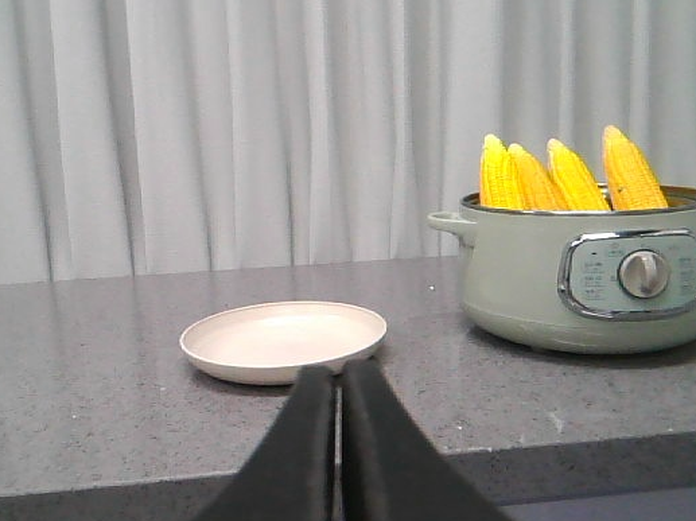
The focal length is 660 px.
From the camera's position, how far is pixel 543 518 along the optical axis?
0.482 metres

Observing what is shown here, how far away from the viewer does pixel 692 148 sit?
112.0cm

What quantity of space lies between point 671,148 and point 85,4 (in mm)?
942

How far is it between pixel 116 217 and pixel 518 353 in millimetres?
668

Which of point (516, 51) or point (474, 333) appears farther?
point (516, 51)

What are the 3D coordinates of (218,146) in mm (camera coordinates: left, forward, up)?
(202, 1037, 178)

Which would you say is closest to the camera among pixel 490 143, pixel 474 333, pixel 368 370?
pixel 368 370

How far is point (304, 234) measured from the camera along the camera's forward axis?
1076mm

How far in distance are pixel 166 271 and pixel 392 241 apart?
1.188 feet

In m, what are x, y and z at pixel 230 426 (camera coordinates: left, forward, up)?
(0.088, 0.506, -0.124)

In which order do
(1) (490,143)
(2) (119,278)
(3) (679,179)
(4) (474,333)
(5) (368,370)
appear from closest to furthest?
(5) (368,370), (4) (474,333), (1) (490,143), (2) (119,278), (3) (679,179)

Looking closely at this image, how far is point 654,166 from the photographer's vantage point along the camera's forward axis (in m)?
1.117

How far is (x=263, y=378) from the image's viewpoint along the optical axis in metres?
0.555

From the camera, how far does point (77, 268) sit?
1.036 meters

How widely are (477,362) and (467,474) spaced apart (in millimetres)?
164

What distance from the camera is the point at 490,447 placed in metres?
0.461

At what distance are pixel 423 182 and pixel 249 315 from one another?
0.465 m

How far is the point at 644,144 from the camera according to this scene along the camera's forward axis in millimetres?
1084

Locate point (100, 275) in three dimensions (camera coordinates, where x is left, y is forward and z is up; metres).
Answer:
(0.386, 1.043, -0.023)

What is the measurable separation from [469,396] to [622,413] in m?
0.111

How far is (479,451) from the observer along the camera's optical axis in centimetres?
45.9

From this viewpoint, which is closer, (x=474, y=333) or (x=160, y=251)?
(x=474, y=333)
